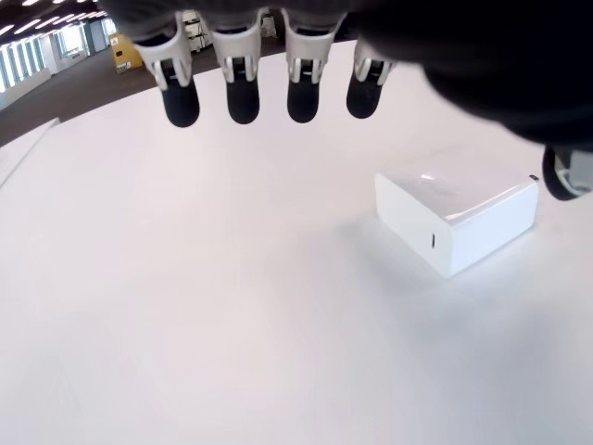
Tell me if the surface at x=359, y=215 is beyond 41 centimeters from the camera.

no

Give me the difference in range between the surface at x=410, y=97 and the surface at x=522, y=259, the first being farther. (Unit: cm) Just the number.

19.1

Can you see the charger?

yes

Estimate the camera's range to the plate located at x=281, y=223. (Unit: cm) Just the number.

plate not found

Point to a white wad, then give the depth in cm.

white wad not visible

